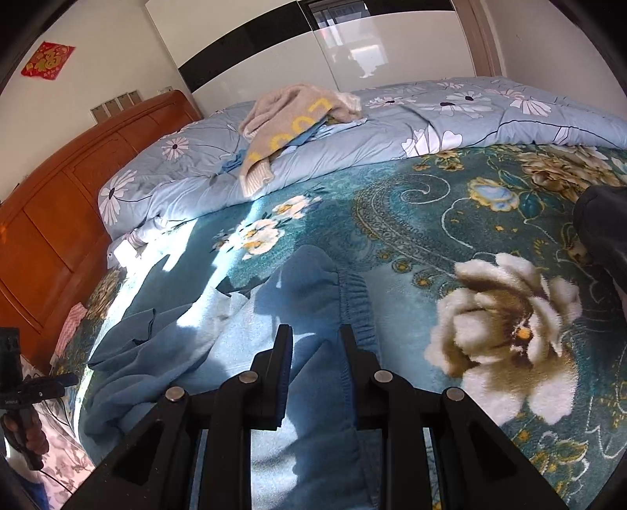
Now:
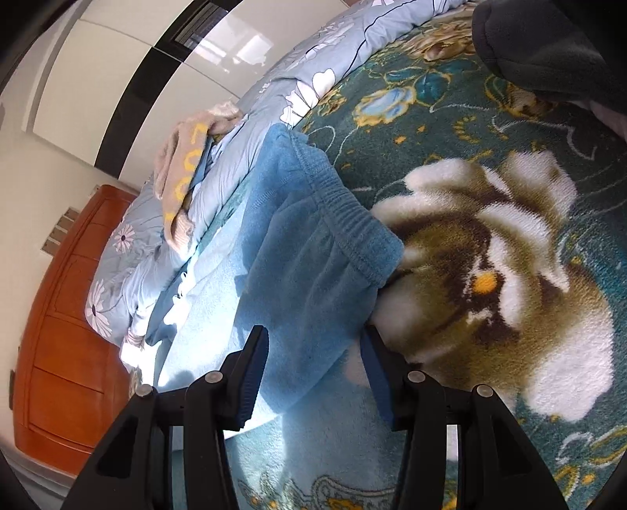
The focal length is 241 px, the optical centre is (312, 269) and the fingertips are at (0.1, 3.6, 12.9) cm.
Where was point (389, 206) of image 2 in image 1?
[482, 266]
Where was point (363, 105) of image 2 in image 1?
[478, 183]
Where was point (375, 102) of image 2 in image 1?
[487, 188]
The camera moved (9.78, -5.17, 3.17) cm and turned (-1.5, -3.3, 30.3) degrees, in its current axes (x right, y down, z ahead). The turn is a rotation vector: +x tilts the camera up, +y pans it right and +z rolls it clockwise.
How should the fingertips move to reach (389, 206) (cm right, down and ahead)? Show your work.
Same point in image 1: (482, 266)
Lens distortion: too large to triangulate
Estimated depth ≈ 14.7 cm
Right of the camera ≈ 5.0 cm
Down from the camera ≈ -4.1 cm
Offset = (right, down, depth) - fingertips = (5.0, -4.1, 14.7) - (0.1, 3.6, 12.9) = (4.9, -7.7, 1.8) cm
Would closing now pinch that exact spot? no
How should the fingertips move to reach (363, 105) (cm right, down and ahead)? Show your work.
Same point in image 1: (478, 183)
Lens distortion: too large to triangulate
Estimated depth ≈ 22.1 cm
Right of the camera ≈ 5.8 cm
Down from the camera ≈ -18.6 cm
Offset = (right, down, depth) - fingertips = (5.8, -18.6, 22.1) - (0.1, 3.6, 12.9) = (5.7, -22.2, 9.2) cm
Would closing now pinch that exact spot? no
